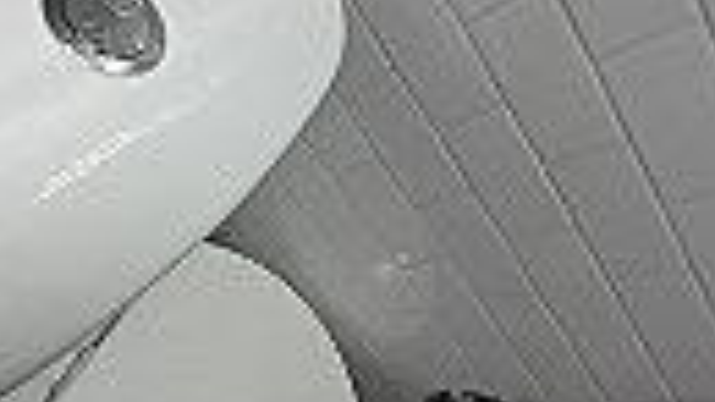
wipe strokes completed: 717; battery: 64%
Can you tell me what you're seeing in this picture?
I see a tilted close-up of glossy white, curved surfaces that look like parts of a toilet, with a round chrome button at the top left and grey tiles on the right.

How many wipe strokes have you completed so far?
I have completed 717 wipe strokes.

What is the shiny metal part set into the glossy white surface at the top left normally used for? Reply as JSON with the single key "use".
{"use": "flushing a toilet"}

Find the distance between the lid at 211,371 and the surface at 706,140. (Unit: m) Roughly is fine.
0.58 meters

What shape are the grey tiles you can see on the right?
The grey tiles are rectangular.

